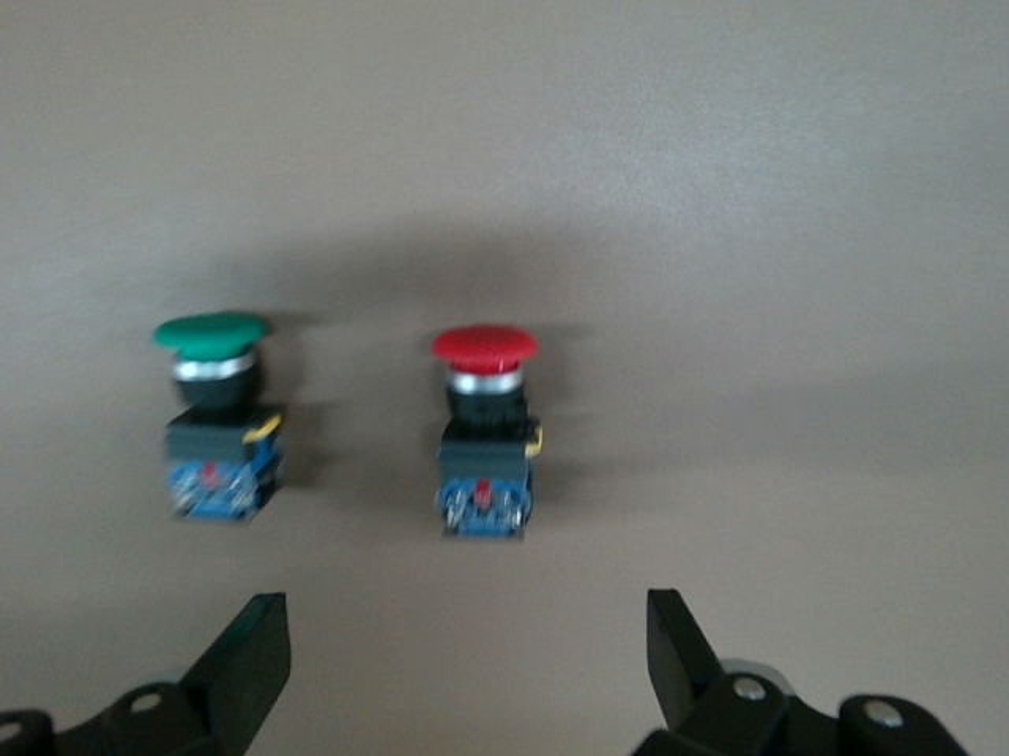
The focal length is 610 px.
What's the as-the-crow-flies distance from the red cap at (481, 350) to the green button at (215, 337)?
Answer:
Measured point to point, the red cap at (481, 350) and the green button at (215, 337) are 100 millimetres apart.
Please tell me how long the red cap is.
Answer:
Measured along its longest side, the red cap is about 39 millimetres.
